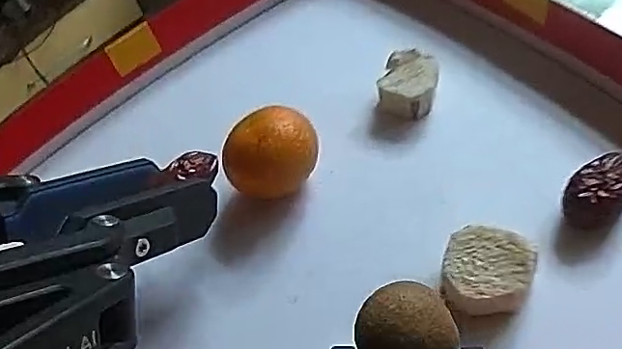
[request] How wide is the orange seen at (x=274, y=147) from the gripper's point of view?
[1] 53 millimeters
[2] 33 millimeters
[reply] 2
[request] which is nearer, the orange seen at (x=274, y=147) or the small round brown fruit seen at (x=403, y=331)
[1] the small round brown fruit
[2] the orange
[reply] 1
